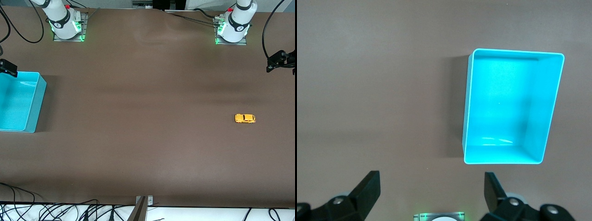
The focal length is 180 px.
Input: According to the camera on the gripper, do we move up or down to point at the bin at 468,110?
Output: Up
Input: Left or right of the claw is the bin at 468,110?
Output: Right
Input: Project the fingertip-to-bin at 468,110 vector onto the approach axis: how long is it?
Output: 32.2 centimeters
